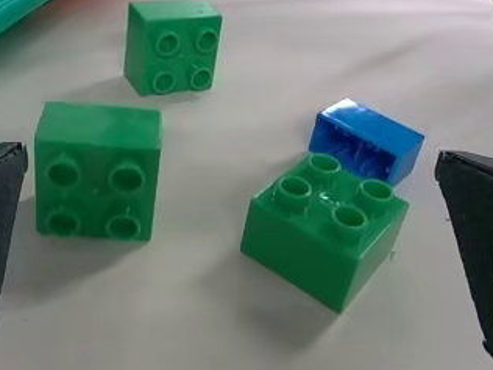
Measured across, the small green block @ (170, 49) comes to 35 mm.
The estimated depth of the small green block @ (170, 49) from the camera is 232 mm.
